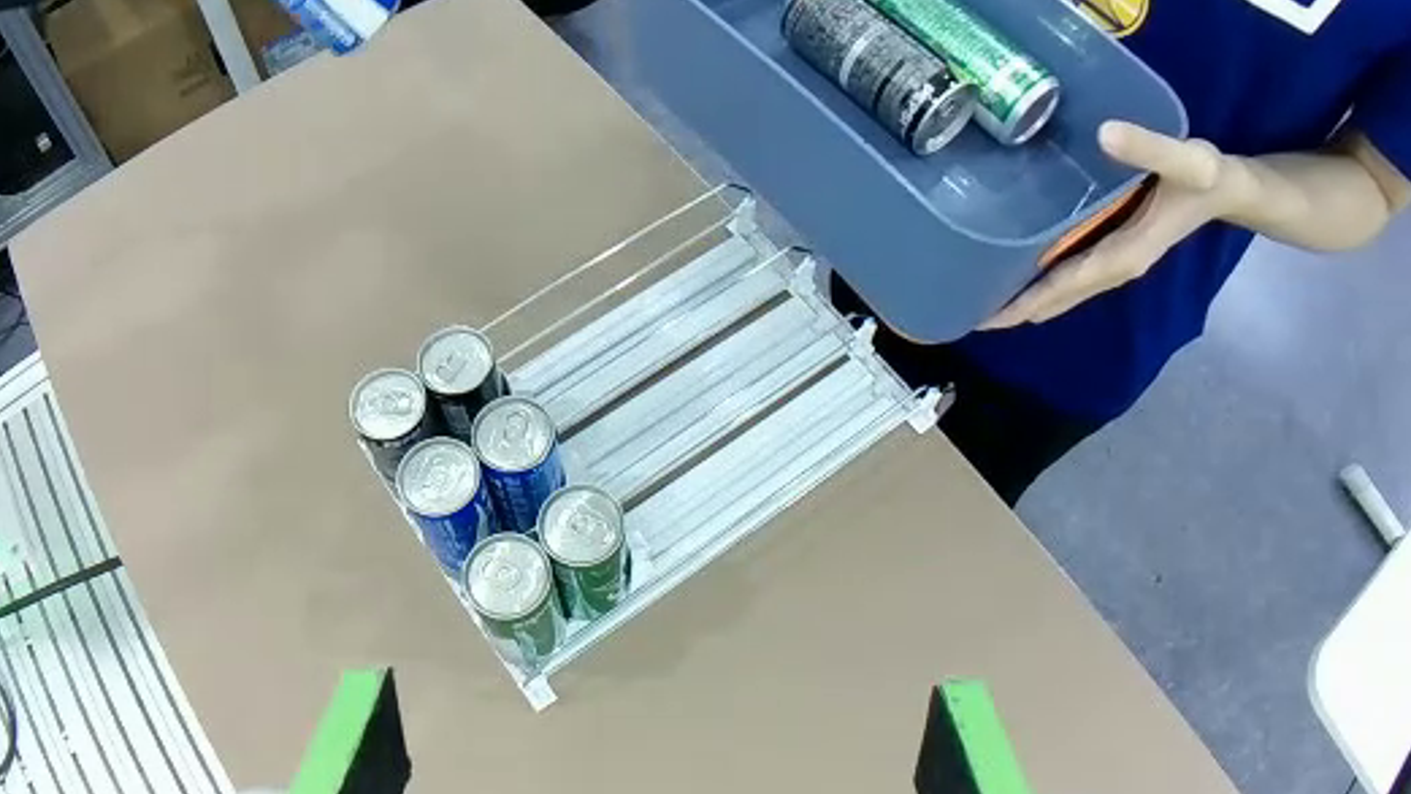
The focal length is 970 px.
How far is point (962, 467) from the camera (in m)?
0.736
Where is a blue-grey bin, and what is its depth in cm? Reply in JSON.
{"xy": [938, 234], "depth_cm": 42.5}
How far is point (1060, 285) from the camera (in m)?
0.475
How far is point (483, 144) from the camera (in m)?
0.877
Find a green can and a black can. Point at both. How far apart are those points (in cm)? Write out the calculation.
Green can: pixel (1016, 90), depth: about 48.3 cm
Black can: pixel (459, 364), depth: about 63.2 cm
Offset in the image plane: about 35.5 cm
Depth offset = 63.2 - 48.3 = 14.9 cm
Straight-line distance = sqrt(offset in the image plane^2 + depth offset^2) = sqrt(35.5^2 + 14.9^2) = 38.5 cm
